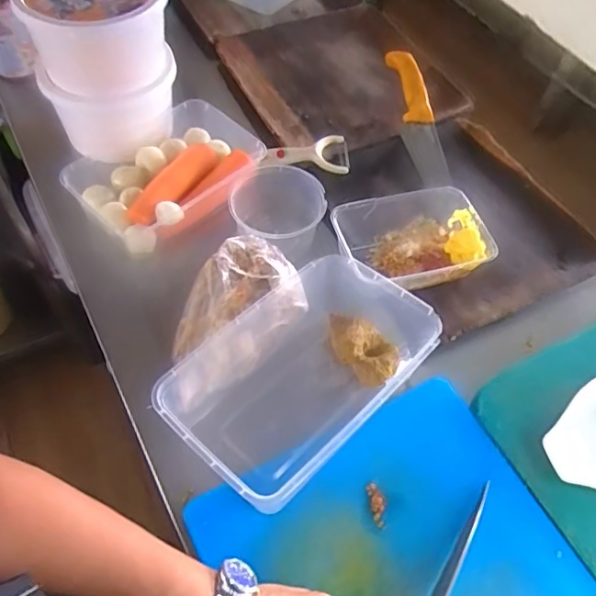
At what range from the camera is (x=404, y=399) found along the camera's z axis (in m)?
0.567

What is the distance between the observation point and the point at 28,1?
1.999 feet

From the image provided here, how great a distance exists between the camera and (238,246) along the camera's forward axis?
621mm

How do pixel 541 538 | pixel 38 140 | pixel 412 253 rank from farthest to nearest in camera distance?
1. pixel 38 140
2. pixel 412 253
3. pixel 541 538

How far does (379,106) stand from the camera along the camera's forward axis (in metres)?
0.832

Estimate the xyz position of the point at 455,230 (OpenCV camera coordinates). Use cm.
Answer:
(19.3, -8.2, 68.5)

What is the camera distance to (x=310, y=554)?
49.0 cm

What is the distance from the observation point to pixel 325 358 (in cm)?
59.7

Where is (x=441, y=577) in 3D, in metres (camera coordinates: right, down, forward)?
(0.124, 0.242, 0.475)

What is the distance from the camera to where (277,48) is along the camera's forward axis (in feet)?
2.949

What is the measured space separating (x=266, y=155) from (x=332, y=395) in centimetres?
34.5

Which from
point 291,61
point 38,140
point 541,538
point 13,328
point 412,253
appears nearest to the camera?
point 541,538

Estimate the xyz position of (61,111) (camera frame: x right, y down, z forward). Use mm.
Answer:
(-288, -227, 665)

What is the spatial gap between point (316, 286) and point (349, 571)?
0.285 meters

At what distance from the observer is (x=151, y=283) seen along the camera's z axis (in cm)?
72.7

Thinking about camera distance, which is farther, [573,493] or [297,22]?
[297,22]

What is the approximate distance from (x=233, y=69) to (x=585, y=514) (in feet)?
2.545

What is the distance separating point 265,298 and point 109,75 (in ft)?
1.102

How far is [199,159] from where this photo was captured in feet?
2.305

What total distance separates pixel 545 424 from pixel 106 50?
24.09 inches

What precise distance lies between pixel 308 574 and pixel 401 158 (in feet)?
1.802

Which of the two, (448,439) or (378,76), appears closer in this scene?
(448,439)

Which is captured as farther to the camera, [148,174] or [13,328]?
[13,328]
